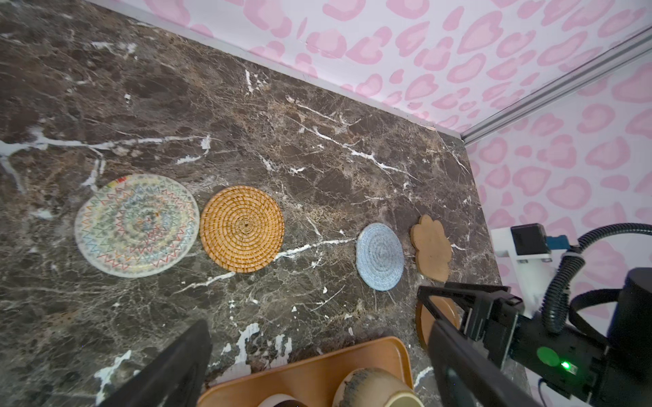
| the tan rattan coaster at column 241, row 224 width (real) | 104 mm |
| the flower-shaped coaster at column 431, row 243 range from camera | 463 mm |
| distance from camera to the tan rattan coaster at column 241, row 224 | 295 mm |
